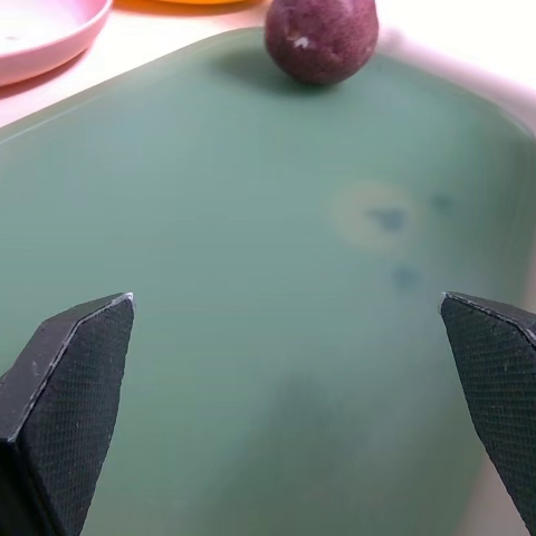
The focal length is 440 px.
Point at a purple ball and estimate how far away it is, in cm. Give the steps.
Pixel: (321, 41)
Edges: (266, 42), (375, 42)
Apparent size = 375 − 266 = 109 px
Physical size ≈ 5.9 cm
Distance from the camera = focal length × physical size / apparent size = 440 × 5.9 / 109 = 23.8 cm
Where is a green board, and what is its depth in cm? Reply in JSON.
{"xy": [256, 430], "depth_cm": 12.0}
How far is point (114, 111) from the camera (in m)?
0.217
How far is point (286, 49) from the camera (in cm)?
22.7
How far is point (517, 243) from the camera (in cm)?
18.9
